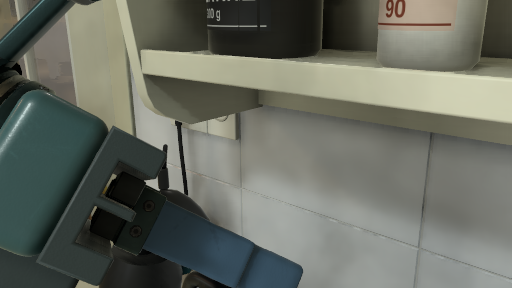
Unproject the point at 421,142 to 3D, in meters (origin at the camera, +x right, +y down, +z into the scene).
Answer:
(0.160, -0.001, 0.417)

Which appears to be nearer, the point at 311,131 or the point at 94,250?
the point at 94,250

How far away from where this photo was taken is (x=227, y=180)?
2.024 feet

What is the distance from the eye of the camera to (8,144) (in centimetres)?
12.6

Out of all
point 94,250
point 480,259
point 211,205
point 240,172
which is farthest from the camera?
point 211,205

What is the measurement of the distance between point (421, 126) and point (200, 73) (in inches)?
8.30

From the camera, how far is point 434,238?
430mm

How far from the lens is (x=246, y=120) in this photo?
0.565m

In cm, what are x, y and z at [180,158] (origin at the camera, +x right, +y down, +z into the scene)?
(-11.1, 2.1, 63.4)

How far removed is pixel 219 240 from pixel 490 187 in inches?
11.87

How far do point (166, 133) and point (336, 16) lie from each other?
358 mm

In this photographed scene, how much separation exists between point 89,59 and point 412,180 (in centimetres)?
61.7

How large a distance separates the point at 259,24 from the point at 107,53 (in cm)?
48.5

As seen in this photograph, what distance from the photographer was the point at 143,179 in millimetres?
168

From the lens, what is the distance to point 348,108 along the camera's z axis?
0.448 meters

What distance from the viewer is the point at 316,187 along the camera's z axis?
1.686 ft

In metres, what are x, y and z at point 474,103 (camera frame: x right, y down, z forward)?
(0.109, -0.020, 0.214)

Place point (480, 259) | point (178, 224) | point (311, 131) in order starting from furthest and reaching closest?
point (311, 131)
point (480, 259)
point (178, 224)

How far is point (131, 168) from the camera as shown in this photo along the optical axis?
14.1 cm

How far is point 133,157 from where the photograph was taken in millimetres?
138

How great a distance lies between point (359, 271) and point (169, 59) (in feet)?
1.059

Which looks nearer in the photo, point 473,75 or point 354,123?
point 473,75

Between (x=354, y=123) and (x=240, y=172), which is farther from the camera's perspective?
(x=240, y=172)
